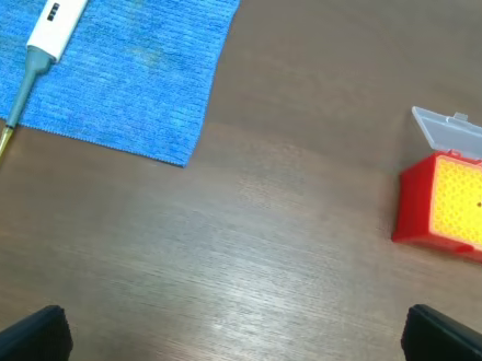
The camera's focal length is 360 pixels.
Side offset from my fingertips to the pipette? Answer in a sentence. Relative to the jaws, the side-to-side position of the pipette is 18.7 cm left.
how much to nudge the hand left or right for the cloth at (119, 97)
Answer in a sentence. With respect to the gripper tips, the lateral displacement of the cloth is 12.9 cm left.
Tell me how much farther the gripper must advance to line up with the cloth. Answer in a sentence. The gripper's remaining advance to be level with the cloth is 29.2 cm.
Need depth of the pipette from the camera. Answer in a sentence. From where the picture was taken, the pipette is about 35.8 cm away.
